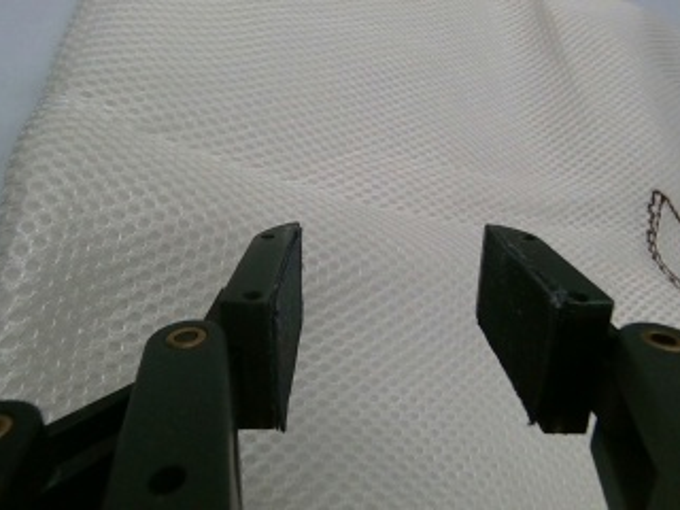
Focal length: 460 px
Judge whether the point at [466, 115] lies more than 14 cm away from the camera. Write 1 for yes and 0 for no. 1
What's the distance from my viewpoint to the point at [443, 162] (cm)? Somewhere near 21.5 cm.
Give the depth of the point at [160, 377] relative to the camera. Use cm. Around 6.5 cm.
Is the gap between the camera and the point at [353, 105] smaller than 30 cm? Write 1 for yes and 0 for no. 1
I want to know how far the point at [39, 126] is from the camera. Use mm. The point at [39, 126] sits about 149 mm away.
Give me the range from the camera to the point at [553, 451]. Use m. Roughly 0.175 m from the viewpoint.
